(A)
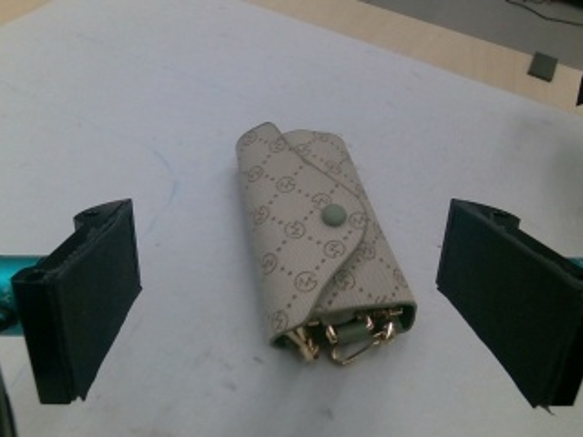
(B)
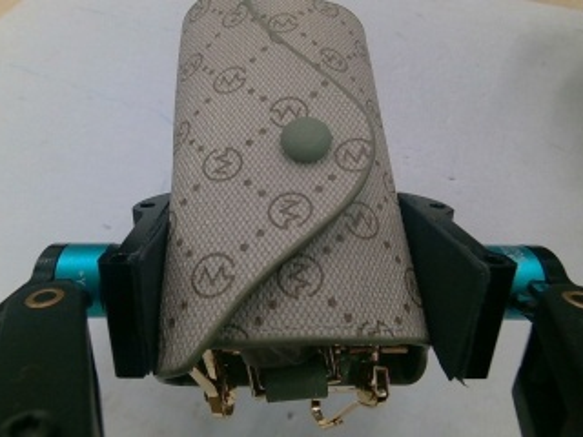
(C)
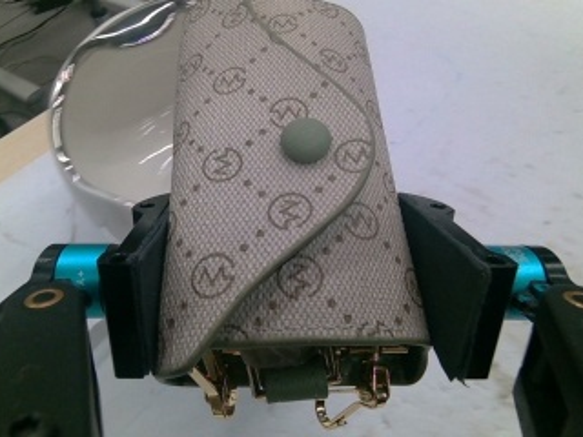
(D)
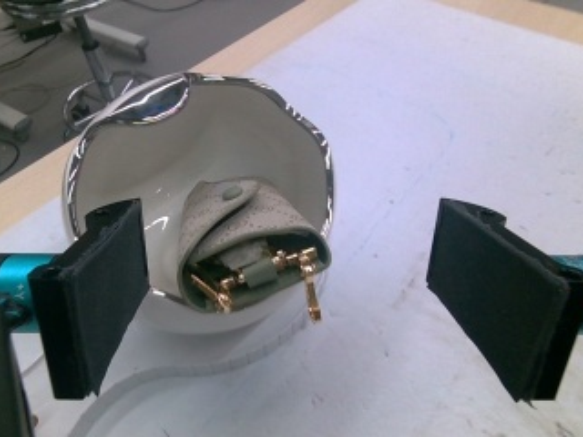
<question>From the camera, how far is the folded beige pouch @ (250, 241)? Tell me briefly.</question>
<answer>It's about 15.9 cm away.</answer>
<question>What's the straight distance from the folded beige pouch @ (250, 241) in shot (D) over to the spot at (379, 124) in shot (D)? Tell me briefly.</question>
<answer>23.1 cm or so.</answer>
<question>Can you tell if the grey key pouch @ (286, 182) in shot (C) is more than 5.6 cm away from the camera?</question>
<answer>Yes</answer>
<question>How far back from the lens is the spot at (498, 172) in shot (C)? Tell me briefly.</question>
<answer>Depth: 27.4 cm.</answer>
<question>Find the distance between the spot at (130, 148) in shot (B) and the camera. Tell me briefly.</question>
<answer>Roughly 21.2 cm from the viewpoint.</answer>
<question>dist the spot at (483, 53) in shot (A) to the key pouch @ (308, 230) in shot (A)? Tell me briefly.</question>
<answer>roughly 29.2 cm</answer>
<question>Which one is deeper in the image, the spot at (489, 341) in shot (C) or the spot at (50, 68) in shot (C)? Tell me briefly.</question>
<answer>The spot at (50, 68) in shot (C) is the farther one.</answer>
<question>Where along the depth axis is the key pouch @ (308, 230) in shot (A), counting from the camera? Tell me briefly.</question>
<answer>It's about 16.4 cm away.</answer>
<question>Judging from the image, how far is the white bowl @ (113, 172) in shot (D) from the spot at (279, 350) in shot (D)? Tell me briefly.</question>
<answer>Looks like 13.5 cm.</answer>
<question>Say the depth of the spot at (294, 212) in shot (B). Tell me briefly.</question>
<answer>Approximately 6.5 cm.</answer>
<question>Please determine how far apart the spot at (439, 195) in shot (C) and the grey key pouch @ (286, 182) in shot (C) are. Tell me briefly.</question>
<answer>My estimate is 21.3 cm.</answer>
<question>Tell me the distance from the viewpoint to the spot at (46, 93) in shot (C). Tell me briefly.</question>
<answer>Depth: 129.8 cm.</answer>
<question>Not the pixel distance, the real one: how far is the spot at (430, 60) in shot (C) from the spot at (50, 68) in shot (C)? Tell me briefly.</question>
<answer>Just about 152.6 cm.</answer>
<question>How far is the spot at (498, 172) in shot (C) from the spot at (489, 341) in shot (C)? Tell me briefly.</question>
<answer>My estimate is 23.2 cm.</answer>
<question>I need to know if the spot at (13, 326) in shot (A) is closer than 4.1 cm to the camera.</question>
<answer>No</answer>
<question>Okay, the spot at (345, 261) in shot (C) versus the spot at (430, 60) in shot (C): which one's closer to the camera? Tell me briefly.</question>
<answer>It's the spot at (345, 261) in shot (C).</answer>
